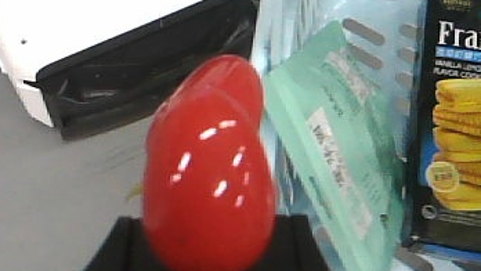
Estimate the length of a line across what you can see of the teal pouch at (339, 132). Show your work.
True span ~ 12.1 cm
Edges: (298, 50), (396, 245)
Span in the image = sqrt((396 - 298)**2 + (245 - 50)**2) = 218 px
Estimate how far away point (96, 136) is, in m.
1.163
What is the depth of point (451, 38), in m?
0.425
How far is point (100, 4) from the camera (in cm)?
93.2
